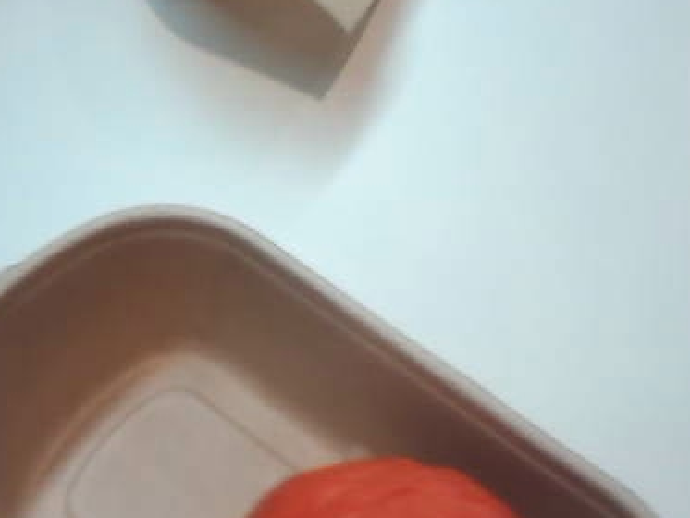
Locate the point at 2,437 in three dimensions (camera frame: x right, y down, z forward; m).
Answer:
(-0.089, 0.046, 0.214)

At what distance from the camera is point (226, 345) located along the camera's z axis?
9.66 inches

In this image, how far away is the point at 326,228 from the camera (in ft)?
0.912

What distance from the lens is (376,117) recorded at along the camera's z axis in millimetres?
303

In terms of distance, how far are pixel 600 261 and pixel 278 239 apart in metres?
0.107

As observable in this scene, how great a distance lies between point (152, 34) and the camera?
0.313 meters

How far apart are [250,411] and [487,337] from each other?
0.078 metres

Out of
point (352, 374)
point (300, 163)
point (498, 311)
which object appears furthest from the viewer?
point (300, 163)

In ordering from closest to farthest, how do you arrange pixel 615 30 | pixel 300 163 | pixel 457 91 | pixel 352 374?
pixel 352 374, pixel 300 163, pixel 457 91, pixel 615 30

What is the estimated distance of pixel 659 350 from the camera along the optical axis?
267mm

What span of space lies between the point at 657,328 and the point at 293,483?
5.81 inches

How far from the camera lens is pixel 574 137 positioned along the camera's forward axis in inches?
12.05

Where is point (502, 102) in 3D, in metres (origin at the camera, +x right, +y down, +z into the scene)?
(0.057, -0.057, 0.311)

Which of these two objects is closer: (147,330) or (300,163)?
(147,330)

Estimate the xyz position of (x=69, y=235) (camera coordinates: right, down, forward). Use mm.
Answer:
(-70, -6, 212)

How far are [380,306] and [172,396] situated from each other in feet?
0.231

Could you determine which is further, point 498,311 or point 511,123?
point 511,123

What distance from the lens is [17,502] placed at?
21.9 cm

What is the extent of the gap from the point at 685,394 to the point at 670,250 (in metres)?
0.052

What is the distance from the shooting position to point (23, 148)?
0.928 ft

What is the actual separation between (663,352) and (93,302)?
0.570 ft

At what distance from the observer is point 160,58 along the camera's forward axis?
30.7 cm

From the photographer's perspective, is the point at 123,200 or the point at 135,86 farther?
the point at 135,86
